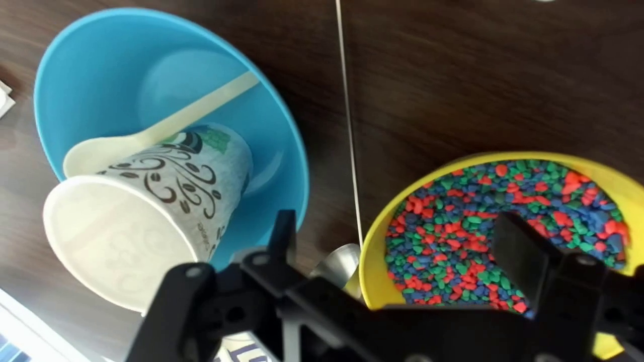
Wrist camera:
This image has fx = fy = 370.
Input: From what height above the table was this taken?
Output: 9.7 inches
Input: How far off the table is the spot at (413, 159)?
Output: 0.0 inches
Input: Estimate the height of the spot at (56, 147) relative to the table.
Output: 2.4 inches
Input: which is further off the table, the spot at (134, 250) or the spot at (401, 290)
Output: The spot at (134, 250)
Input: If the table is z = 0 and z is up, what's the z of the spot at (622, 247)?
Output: 1.7 inches
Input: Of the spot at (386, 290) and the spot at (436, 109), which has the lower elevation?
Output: The spot at (436, 109)
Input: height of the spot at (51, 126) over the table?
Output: 2.3 inches
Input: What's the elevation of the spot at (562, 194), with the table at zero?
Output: 1.4 inches
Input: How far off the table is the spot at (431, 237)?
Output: 1.9 inches
